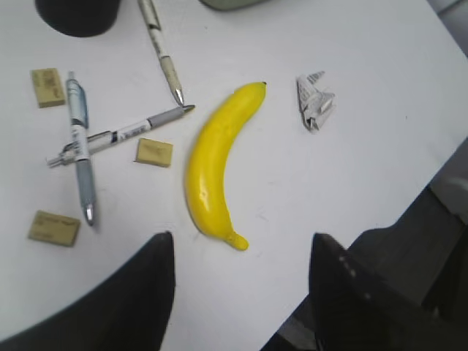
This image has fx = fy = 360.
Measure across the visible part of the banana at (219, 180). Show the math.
Actual size ~ 14.6 cm
Endpoints: (213, 236), (229, 96)
Size in pixels = sqrt((229 - 213)**2 + (236 - 96)**2) = 141 px
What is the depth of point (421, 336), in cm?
6.5
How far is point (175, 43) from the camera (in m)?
0.400
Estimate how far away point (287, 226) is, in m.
0.388
